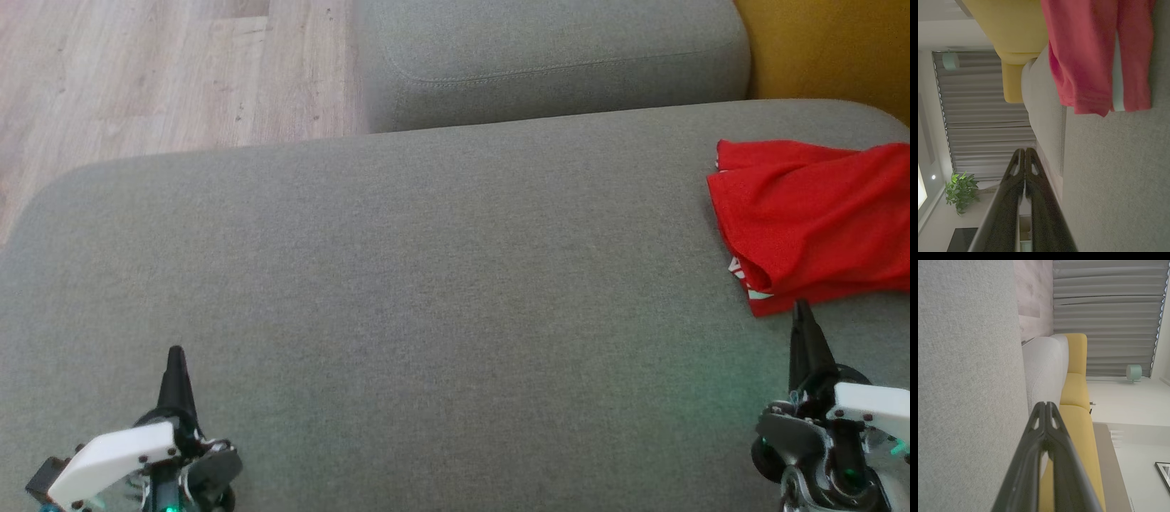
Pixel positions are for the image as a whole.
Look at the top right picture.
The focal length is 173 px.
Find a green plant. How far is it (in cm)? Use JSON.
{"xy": [962, 191], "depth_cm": 327.9}
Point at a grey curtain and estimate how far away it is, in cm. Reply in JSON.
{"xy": [988, 115], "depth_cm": 364.8}
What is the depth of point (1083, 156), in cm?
27.3
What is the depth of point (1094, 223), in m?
0.24
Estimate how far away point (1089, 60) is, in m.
0.14
